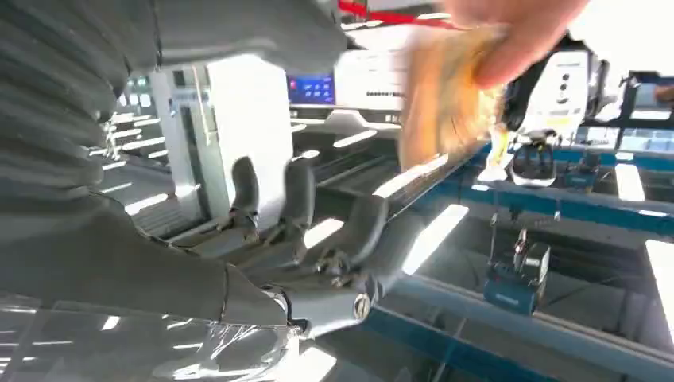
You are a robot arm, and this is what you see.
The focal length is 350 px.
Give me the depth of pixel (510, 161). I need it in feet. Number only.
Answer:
6.0
